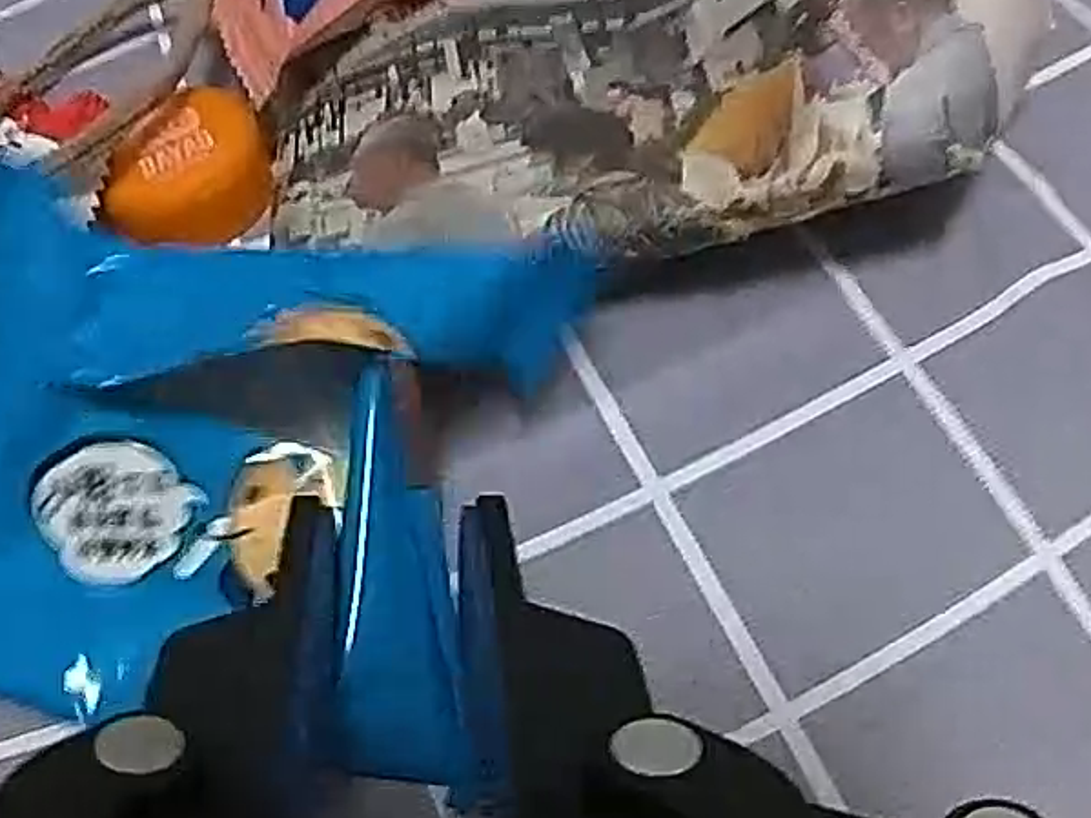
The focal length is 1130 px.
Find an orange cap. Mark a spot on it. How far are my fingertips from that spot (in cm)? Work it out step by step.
Where the fingertips would meet: at (405, 564), depth ≈ 12.9 cm
Orange cap: at (193, 168), depth ≈ 17.5 cm
Ahead = object depth - fingertip depth = 17.5 - 12.9 = 4.6 cm
Right of the fingertips ≈ -3.3 cm
Down from the fingertips ≈ -5.0 cm
Straight-line distance = sqrt(ahead^2 + right^2 + down^2) = sqrt(4.6^2 + (-3.3)^2 + (-5.0)^2) = 7.6 cm
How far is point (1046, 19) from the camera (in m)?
0.15
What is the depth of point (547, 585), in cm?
13.1
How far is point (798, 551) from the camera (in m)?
0.12
